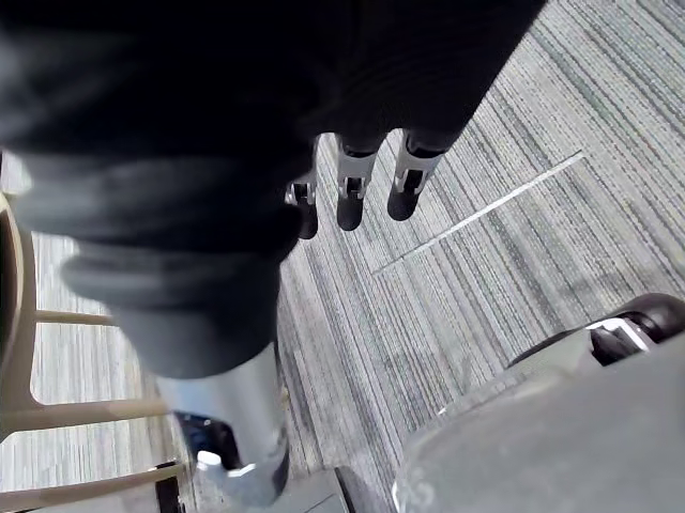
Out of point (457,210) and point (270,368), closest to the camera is point (270,368).
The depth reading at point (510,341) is 16.6 in.
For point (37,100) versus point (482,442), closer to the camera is point (37,100).
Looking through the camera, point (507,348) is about 16.6 in away.
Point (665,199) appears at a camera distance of 13.9 in.
